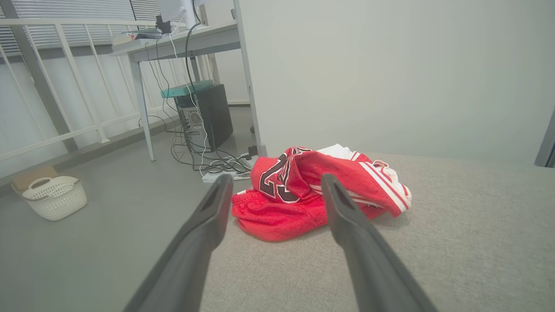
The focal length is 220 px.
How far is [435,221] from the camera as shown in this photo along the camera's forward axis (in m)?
0.279

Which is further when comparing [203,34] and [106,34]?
[106,34]

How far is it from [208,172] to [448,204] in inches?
48.99

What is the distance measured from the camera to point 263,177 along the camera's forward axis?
1.155 ft

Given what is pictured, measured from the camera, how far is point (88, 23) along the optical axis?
1821 millimetres

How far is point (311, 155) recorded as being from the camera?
29.5cm

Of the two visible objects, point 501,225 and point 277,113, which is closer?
point 501,225

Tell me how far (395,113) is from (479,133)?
243 millimetres

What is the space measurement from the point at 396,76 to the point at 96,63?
2.400 metres

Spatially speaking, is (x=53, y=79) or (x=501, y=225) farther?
(x=53, y=79)

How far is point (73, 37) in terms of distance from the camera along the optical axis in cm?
175.2

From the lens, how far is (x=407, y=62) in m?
0.656

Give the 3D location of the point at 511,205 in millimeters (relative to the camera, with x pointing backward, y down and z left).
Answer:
(-280, 68, -320)

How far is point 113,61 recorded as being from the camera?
2018mm

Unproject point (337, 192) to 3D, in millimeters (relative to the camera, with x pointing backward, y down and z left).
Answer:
(-90, 15, -25)

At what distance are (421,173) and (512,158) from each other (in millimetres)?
488

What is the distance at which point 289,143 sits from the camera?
3.159 ft

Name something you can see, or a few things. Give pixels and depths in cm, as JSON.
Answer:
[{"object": "white basket", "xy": [52, 197], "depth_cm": 101.3}, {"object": "dark computer tower", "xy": [208, 116], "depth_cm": 163.8}, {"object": "desk", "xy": [193, 39], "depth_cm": 99.0}]
